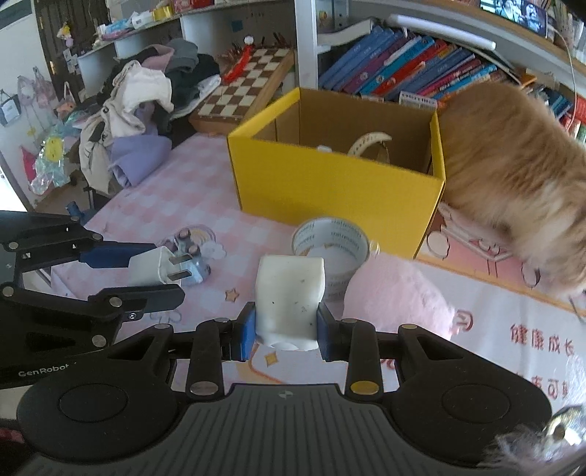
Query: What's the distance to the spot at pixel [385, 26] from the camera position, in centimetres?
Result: 44.3 centimetres
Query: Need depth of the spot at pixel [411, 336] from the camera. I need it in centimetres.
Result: 7.8 centimetres
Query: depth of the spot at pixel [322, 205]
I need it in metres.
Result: 0.303 metres
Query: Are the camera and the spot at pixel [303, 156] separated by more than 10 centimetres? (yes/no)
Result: Yes
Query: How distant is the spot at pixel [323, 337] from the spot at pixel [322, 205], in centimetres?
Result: 21.4 centimetres
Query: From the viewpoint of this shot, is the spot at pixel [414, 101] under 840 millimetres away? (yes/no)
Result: Yes
